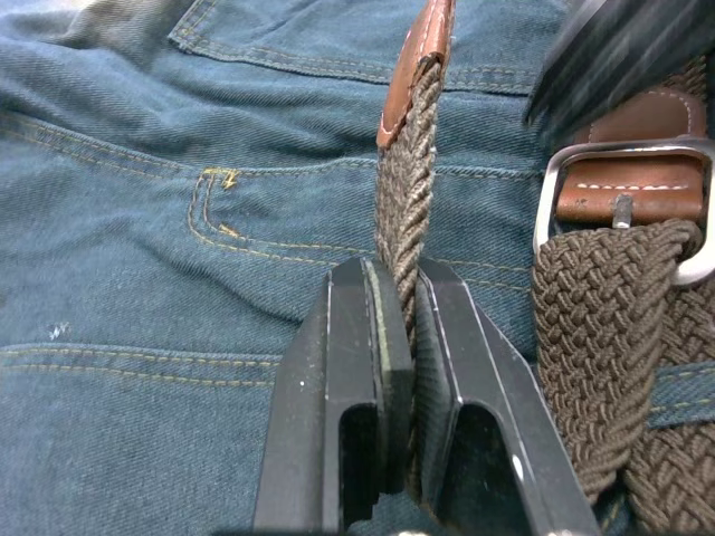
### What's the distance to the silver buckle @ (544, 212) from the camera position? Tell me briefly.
Approximately 5.0 inches.

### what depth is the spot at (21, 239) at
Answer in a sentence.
It's 7.3 inches away.

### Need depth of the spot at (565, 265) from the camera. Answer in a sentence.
Its depth is about 4.2 inches.

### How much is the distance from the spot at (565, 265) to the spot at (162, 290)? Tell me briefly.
approx 5.1 inches

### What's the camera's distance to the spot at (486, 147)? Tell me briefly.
Looks like 6.0 inches.

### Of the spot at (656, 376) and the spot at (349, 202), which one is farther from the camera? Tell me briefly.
Looks like the spot at (349, 202).

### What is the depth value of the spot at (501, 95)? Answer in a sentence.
It's 6.7 inches away.

